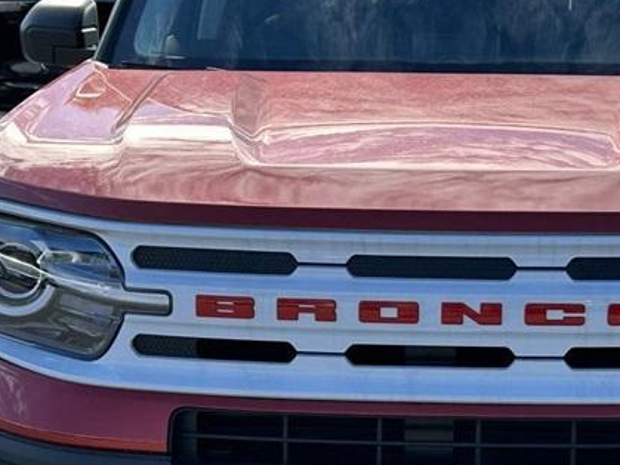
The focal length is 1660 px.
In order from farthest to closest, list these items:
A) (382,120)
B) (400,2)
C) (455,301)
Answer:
(400,2) > (382,120) > (455,301)

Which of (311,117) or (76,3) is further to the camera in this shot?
(76,3)

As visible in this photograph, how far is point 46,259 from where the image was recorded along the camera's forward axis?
2.95 meters

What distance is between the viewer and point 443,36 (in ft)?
13.6

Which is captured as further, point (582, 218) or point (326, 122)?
point (326, 122)

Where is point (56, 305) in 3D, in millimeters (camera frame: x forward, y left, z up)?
(2939, 441, -129)

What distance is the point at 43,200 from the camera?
296 centimetres

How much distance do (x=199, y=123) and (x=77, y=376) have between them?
689 millimetres

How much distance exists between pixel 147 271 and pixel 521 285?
64cm

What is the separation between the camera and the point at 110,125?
3.37 metres

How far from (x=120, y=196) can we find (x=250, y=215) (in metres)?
0.25

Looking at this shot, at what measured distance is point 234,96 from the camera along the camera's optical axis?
11.9 feet

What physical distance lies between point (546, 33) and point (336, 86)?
0.68 metres

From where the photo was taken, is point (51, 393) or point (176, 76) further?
point (176, 76)

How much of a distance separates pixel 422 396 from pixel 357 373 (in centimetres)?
12

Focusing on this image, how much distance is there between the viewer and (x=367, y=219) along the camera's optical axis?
2.76 m

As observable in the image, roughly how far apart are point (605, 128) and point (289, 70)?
0.95m

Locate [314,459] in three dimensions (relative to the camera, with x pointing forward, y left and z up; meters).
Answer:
(2.80, -0.01, -0.38)

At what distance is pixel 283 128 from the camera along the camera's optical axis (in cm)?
331

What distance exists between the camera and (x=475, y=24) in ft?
13.6

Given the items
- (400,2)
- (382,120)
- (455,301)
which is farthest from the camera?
(400,2)

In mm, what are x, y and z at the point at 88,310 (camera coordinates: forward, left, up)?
(2909, 383, -135)

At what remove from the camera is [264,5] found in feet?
14.0
